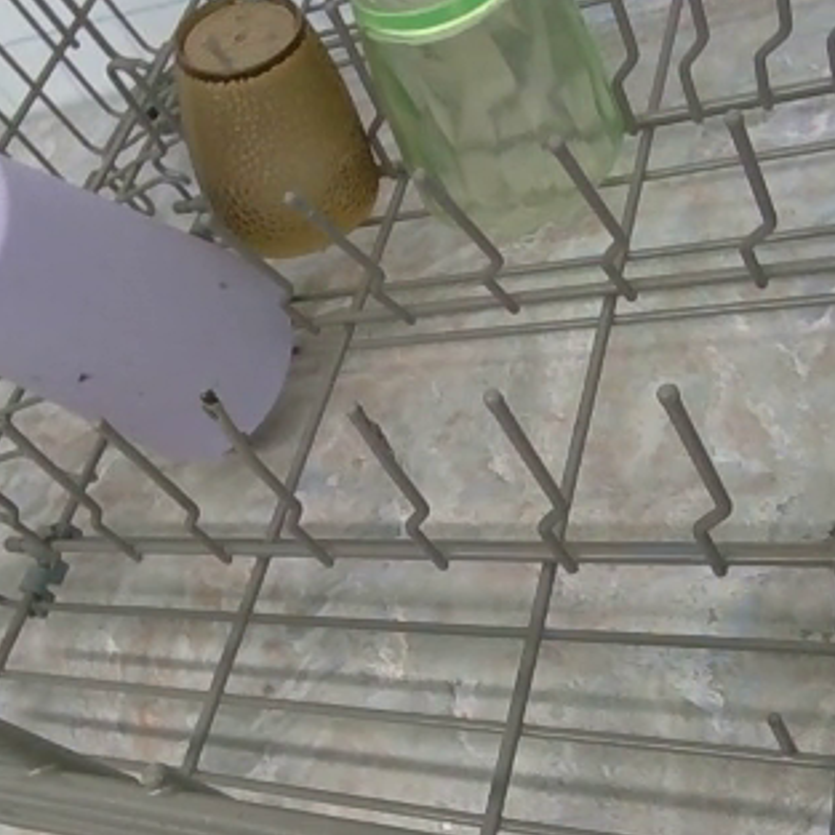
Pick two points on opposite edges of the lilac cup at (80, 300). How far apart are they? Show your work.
True size: about 7.0 cm
Endpoints: (35, 395), (126, 205)
Size in the image = sqrt((126 - 35)^2 + (395 - 205)^2) = 211 px
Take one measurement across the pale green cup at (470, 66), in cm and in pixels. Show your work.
True size: about 7.5 cm
Endpoints: (382, 111), (580, 12)
Size in the image = sqrt((580 - 382)^2 + (111 - 12)^2) = 221 px
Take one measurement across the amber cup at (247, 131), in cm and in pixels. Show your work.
True size: about 6.5 cm
Endpoints: (190, 155), (348, 92)
Size in the image = sqrt((348 - 190)^2 + (155 - 92)^2) = 170 px
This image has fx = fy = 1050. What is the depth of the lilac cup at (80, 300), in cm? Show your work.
Distance = focal length * true size / size in the image = 1050 * 7.0 / 211 = 34.8 cm
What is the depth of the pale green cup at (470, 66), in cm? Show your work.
Distance = focal length * true size / size in the image = 1050 * 7.5 / 221 = 35.6 cm
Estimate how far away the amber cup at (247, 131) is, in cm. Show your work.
Distance = focal length * true size / size in the image = 1050 * 6.5 / 170 = 40.1 cm
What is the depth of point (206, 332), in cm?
37.5
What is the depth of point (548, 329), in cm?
40.9
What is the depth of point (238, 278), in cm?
38.8
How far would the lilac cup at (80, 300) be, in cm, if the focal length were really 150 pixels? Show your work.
Distance = focal length * true size / size in the image = 150 * 7.0 / 211 = 5.0 cm
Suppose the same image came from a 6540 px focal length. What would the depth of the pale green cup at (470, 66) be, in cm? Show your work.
Distance = focal length * true size / size in the image = 6540 * 7.5 / 221 = 221.9 cm
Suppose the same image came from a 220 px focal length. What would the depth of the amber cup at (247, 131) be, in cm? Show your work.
Distance = focal length * true size / size in the image = 220 * 6.5 / 170 = 8.4 cm
